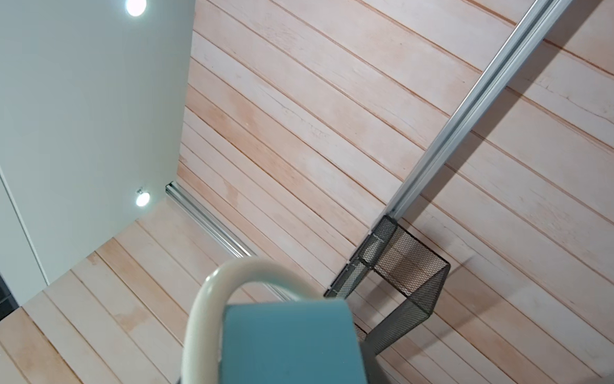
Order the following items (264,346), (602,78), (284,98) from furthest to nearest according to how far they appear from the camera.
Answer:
(284,98) → (602,78) → (264,346)

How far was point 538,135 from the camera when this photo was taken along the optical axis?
494 mm

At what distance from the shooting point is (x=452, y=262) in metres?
0.679

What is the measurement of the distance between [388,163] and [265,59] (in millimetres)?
313

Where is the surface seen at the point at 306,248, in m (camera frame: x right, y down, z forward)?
(-0.007, 0.131, 0.908)

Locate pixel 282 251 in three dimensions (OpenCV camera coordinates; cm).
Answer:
(-7.2, 14.7, 97.5)

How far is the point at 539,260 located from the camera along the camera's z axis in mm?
582

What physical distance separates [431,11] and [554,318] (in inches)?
19.72

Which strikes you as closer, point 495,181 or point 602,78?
point 602,78

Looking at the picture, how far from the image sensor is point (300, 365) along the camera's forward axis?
0.263ft

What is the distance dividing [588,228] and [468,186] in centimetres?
15.8

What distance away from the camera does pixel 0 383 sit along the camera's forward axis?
710 mm

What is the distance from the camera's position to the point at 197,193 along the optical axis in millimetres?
1093

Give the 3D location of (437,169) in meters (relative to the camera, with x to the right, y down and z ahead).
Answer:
(0.199, -0.035, 0.553)

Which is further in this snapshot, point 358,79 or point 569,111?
point 358,79

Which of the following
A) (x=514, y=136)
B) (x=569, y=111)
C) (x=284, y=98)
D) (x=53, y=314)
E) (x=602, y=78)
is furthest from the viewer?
(x=53, y=314)

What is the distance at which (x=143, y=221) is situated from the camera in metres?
1.022

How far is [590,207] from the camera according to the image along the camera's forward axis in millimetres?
503

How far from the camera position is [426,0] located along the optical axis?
0.486m

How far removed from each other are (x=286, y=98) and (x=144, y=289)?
0.600 meters

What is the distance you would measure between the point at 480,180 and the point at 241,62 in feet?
1.671

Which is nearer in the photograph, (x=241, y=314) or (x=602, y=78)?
(x=241, y=314)

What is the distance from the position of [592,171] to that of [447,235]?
9.28 inches
